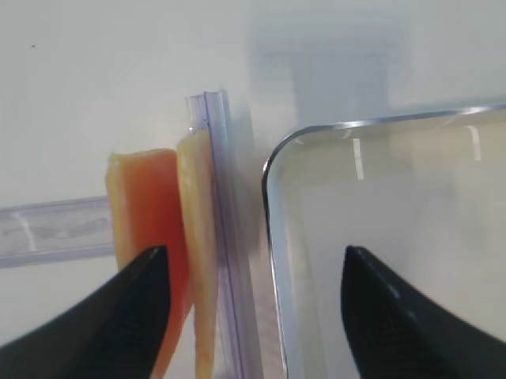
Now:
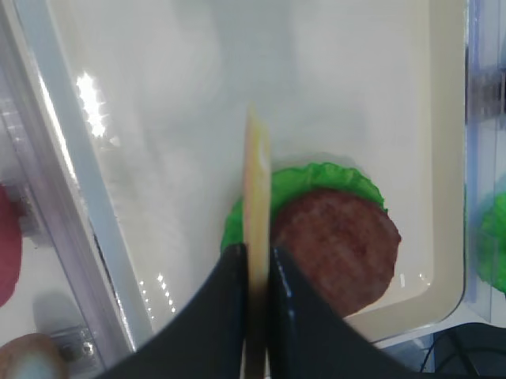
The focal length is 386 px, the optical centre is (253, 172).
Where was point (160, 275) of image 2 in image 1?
out of view
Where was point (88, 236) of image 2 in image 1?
out of view
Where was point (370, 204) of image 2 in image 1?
out of view
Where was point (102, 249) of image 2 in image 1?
out of view
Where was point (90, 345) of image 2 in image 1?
out of view
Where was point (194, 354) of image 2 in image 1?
on the gripper
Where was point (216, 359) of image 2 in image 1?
on the gripper
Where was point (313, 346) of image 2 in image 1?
on the gripper
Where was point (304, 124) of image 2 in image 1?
out of view
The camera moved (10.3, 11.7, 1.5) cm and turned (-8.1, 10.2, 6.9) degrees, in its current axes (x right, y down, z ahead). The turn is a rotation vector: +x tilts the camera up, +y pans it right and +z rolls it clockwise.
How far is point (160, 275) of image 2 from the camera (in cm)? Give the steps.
Same point in image 1: out of view, so can't triangulate
Depth ≈ 28.2 cm
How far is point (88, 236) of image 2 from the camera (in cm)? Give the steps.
Same point in image 1: out of view, so can't triangulate
Depth ≈ 26.1 cm
